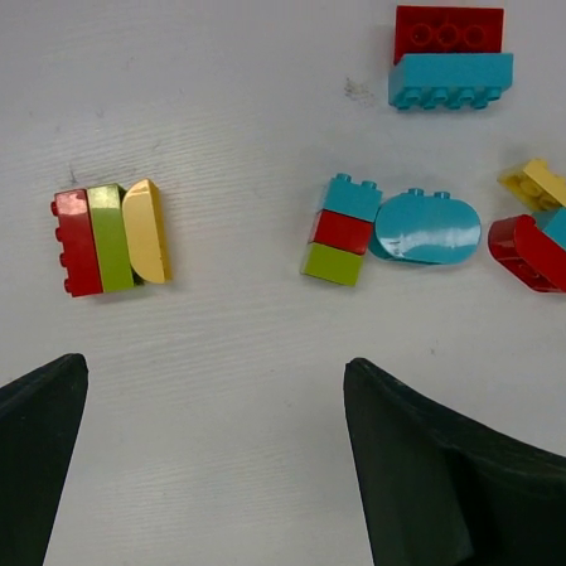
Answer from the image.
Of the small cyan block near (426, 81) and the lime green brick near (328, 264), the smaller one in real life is the lime green brick.
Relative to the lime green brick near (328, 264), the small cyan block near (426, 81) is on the right in the image.
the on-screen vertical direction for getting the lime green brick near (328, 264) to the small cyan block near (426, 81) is up
